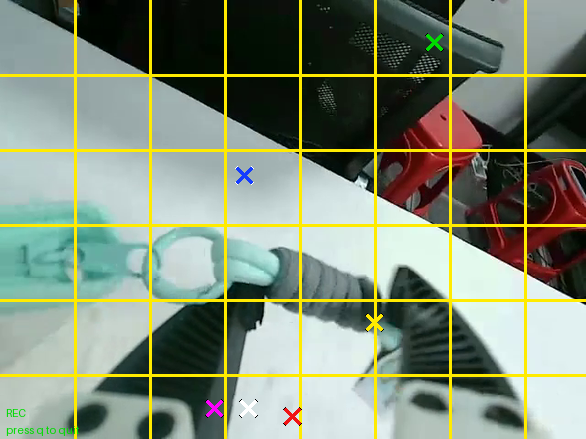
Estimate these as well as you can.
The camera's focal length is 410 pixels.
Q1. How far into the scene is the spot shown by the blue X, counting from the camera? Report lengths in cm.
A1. ~40.1 cm

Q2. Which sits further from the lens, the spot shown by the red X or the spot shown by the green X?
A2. the spot shown by the green X

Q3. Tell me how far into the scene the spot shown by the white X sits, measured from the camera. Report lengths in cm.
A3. ~29.0 cm

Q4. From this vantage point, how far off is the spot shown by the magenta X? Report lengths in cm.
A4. ~8.6 cm

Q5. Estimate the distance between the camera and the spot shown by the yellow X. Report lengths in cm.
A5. ~12.5 cm

